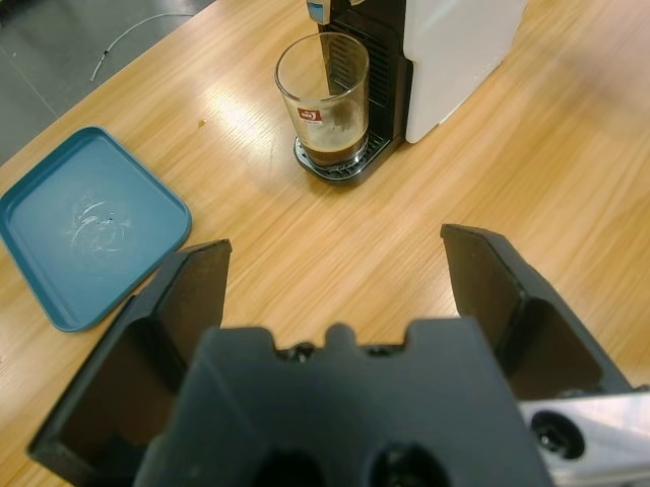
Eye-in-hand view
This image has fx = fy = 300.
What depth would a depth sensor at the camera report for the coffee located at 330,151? ~0.265 meters
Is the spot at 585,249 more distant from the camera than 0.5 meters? no
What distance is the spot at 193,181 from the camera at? ~0.338 meters
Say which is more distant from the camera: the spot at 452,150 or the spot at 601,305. the spot at 452,150
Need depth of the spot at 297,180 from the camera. ~0.322 meters
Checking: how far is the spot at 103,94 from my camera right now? ~0.411 meters
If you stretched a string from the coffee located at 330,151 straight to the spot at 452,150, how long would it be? ~0.135 meters
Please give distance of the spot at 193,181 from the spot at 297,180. ~0.119 meters
